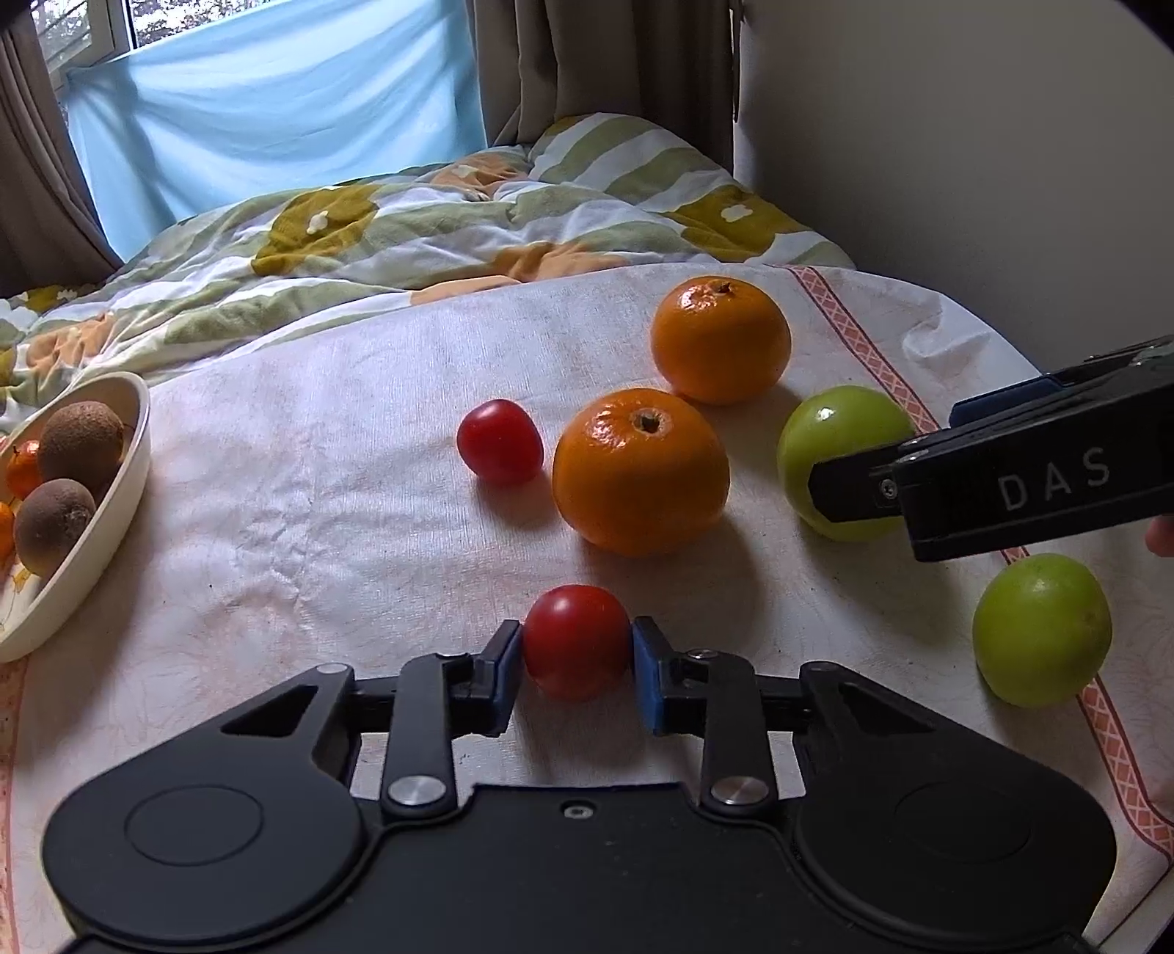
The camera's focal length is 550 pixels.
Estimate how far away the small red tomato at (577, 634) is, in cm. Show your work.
Real size ~ 3.1 cm
Endpoints: (577, 585), (577, 701)
Size in the image = 701 - 585 = 116 px
Depth = focal length * real size / size in the image = 550 * 3.1 / 116 = 14.7 cm
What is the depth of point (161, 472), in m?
0.227
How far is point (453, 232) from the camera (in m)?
0.696
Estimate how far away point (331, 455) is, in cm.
22.6
